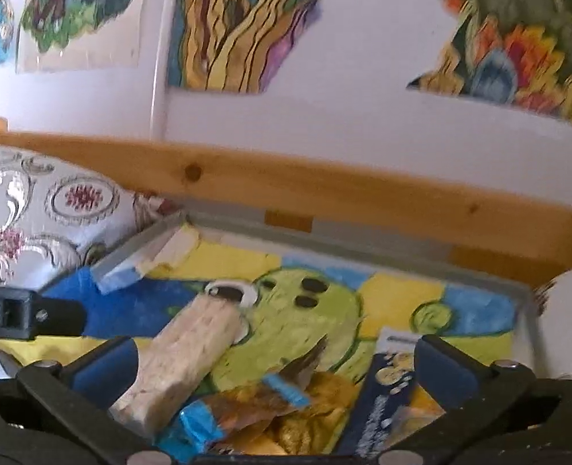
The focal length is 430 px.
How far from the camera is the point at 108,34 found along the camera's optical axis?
50.1 centimetres

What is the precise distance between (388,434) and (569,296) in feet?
0.58

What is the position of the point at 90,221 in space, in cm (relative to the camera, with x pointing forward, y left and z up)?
(37.1, 18.2, 1.1)

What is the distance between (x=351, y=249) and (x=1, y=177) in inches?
13.64

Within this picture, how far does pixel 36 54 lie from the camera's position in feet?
1.79

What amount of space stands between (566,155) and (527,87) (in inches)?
3.27

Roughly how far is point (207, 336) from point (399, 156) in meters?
0.28

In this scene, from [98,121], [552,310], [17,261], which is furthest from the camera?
[98,121]

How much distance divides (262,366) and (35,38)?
600 mm

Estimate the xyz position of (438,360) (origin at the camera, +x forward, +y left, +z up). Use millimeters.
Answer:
(113, -44, -36)

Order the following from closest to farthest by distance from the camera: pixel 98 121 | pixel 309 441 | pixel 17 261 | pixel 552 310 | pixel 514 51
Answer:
1. pixel 309 441
2. pixel 552 310
3. pixel 17 261
4. pixel 514 51
5. pixel 98 121

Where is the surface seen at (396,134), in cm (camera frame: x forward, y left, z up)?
(43.3, -11.7, 10.3)

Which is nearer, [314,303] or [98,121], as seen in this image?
[314,303]

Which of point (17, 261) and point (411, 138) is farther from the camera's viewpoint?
point (411, 138)

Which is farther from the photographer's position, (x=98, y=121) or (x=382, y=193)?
(x=98, y=121)

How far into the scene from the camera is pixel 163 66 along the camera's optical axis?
48.6 cm

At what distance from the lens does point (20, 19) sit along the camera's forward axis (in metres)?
0.54

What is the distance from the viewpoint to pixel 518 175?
0.40 meters

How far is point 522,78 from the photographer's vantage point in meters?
0.38

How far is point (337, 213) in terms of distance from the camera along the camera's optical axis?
402 mm

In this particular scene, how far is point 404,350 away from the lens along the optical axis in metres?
0.29

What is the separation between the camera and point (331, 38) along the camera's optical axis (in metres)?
0.43
